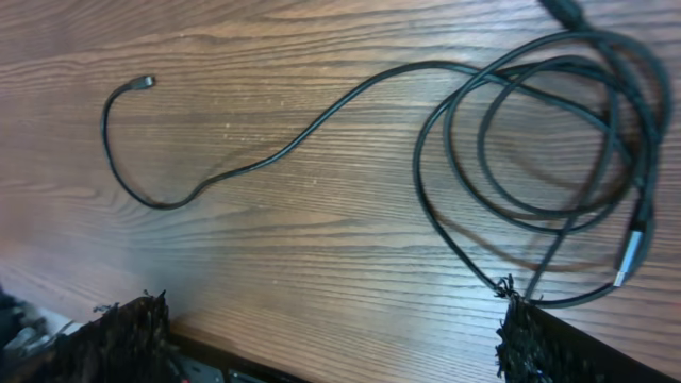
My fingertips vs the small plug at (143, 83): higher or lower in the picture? In the picture, the fingertips appear lower than the small plug at (143, 83).
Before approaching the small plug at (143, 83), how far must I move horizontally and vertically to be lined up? It needs 19.2cm left and 2.7cm up.
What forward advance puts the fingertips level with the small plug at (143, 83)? About 27.5cm.
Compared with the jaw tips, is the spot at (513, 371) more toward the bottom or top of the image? The spot at (513, 371) is closer to the bottom edge than the jaw tips.
